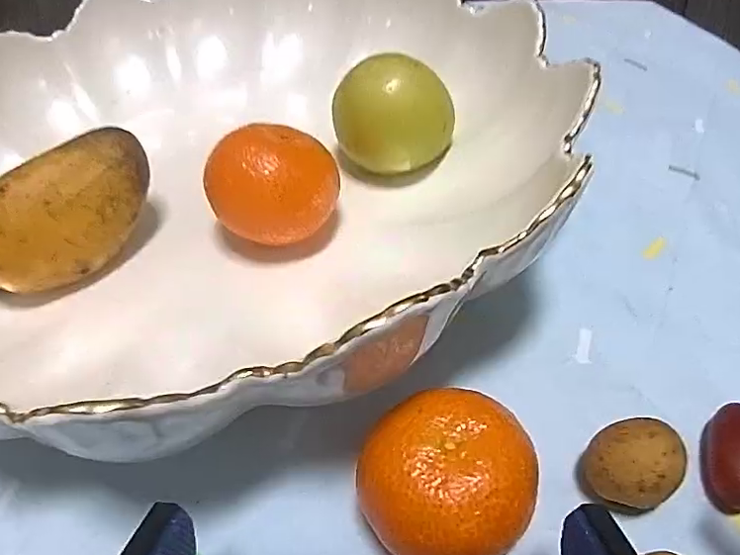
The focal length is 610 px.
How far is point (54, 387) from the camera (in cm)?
17.2
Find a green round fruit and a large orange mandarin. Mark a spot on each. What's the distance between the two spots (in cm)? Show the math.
Green round fruit: at (392, 101), depth: about 20.9 cm
Large orange mandarin: at (446, 467), depth: about 13.3 cm
Gap in the image plane: about 11.8 cm
Depth gap = 20.9 - 13.3 = 7.6 cm
Distance = sqrt(gap in the image plane^2 + depth gap^2) = sqrt(11.8^2 + 7.6^2) = 14.0 cm
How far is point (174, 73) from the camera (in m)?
0.278
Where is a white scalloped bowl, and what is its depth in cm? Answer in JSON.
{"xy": [134, 364], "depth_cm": 18.3}
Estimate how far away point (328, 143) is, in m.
0.259
